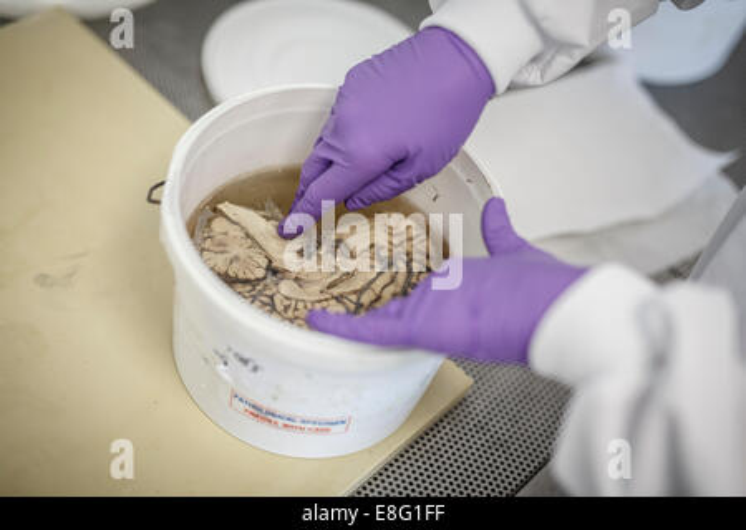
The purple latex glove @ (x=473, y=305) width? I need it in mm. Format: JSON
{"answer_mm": 94}
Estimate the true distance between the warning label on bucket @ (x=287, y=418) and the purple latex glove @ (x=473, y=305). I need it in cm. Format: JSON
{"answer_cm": 16.4}
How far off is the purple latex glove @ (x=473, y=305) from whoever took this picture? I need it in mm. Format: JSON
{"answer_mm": 644}
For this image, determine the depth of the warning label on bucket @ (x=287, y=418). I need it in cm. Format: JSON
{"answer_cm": 71.9}
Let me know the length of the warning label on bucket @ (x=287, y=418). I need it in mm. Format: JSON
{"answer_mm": 82}
